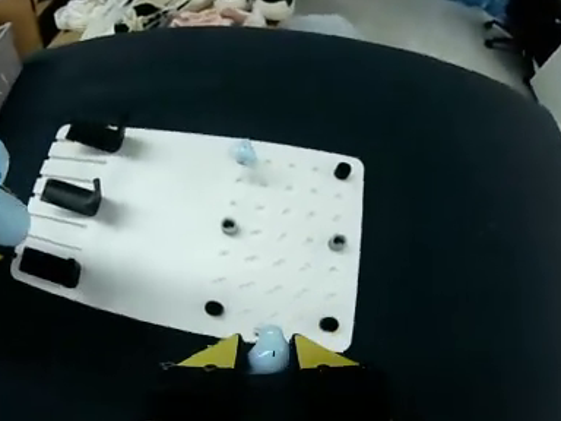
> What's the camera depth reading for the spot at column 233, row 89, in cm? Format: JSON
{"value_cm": 28.8}
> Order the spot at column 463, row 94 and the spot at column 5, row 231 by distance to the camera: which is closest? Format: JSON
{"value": "spot at column 5, row 231"}
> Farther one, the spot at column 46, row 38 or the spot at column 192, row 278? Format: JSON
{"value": "spot at column 46, row 38"}
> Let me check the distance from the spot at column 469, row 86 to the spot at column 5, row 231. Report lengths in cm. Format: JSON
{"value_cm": 47.1}
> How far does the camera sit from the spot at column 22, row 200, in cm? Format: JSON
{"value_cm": 22.9}
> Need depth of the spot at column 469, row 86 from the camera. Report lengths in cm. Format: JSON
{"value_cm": 32.9}
